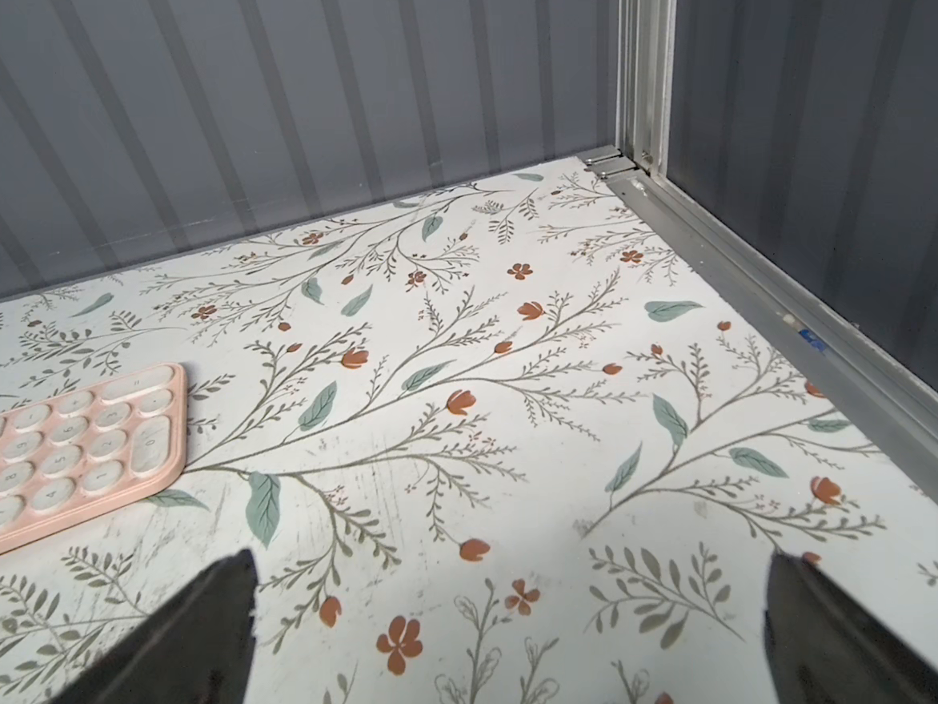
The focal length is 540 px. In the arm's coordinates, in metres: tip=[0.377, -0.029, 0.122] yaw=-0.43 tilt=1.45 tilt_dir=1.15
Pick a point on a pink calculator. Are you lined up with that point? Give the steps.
Pink calculator: at (5, 484)
Where the gripper would land if lowered straight down: below the picture
Gap right in the picture ≈ -0.246 m
Gap up in the picture ≈ 0.106 m
Picture right, in the arm's axes = (cos(yaw), sin(yaw)) = (cos(-0.43), sin(-0.43)) = (0.909, -0.417)
Picture up, in the arm's axes = (-sin(yaw), cos(yaw)) = (0.417, 0.909)
Move = gap right × picture right + gap up × picture up = -0.246 × (0.909, -0.417) + 0.106 × (0.417, 0.909) = (-0.179, 0.199) m
Goal = tip + move = (0.377, -0.029) + (-0.179, 0.199) = (0.198, 0.170) m
Length of the move = √((-0.179)² + 0.199²) = 0.268 m
Lined up (within 0.02 m)? 0.268 ≥ 0.02, so no
